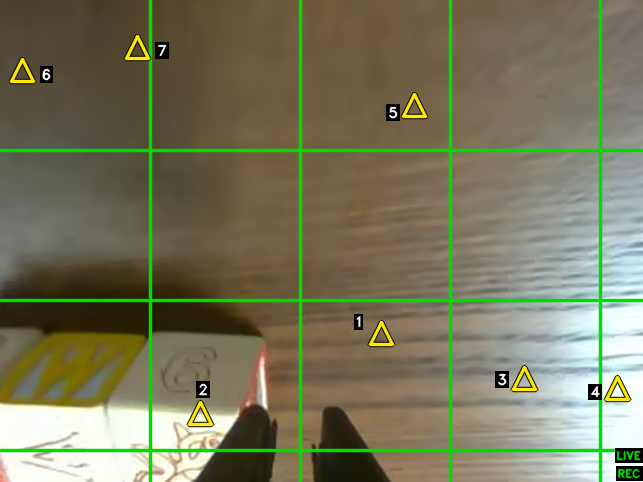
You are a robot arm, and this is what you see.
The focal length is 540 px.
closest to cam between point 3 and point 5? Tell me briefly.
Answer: Going with point 5.
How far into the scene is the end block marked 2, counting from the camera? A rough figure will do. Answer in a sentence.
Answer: Its depth is about 118 millimeters.
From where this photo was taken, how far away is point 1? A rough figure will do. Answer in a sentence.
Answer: The camera is 139 millimeters from point 1.
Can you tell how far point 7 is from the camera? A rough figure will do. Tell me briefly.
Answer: Maybe 115 millimeters.
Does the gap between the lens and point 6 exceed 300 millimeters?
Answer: no
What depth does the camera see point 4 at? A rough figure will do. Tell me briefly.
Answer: Roughly 139 millimeters.
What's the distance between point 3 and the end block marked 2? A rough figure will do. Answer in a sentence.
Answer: They're about 82 millimeters apart.
